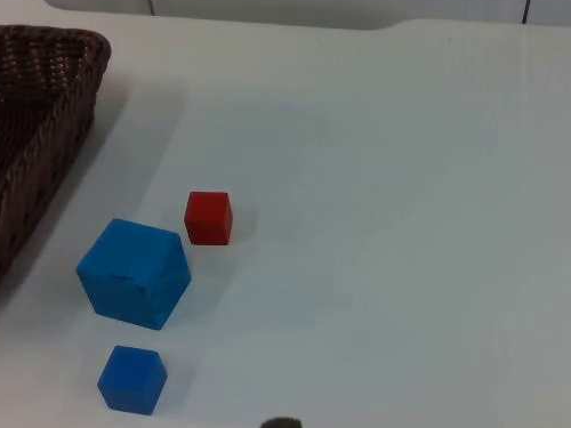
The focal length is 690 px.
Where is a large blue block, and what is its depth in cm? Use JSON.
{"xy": [135, 274], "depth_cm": 45.4}
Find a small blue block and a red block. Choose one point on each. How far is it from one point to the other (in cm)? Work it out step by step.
Small blue block: at (131, 378), depth: about 42.8 cm
Red block: at (209, 217), depth: about 52.0 cm
Difference across the image: about 11.1 cm
Depth difference = 52.0 - 42.8 = 9.2 cm
Straight-line distance = sqrt(difference across the image^2 + depth difference^2) = sqrt(11.1^2 + 9.2^2) = 14.4 cm
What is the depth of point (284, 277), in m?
0.52
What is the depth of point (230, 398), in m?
0.45
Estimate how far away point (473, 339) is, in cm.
48.2
